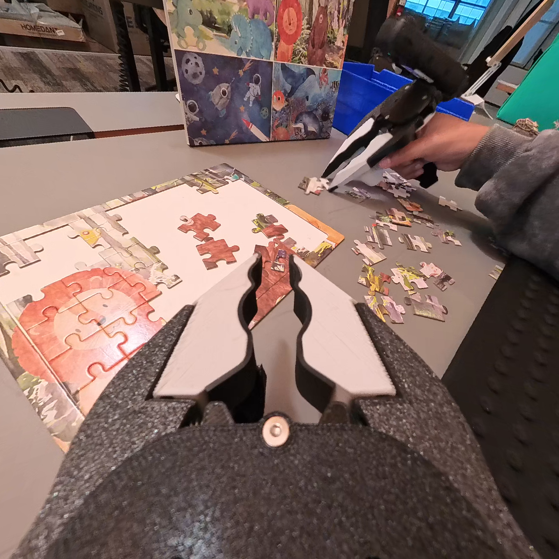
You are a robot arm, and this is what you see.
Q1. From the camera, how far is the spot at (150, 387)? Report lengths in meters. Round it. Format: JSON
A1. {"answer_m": 0.06}

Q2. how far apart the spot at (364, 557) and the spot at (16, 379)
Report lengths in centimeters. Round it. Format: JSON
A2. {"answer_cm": 21}

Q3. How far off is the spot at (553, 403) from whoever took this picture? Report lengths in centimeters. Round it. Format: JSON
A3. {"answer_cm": 18}

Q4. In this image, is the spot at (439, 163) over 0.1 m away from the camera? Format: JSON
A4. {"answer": true}

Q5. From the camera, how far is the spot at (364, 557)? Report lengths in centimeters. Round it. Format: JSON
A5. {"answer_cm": 4}

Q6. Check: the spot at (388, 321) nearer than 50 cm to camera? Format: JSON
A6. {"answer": true}

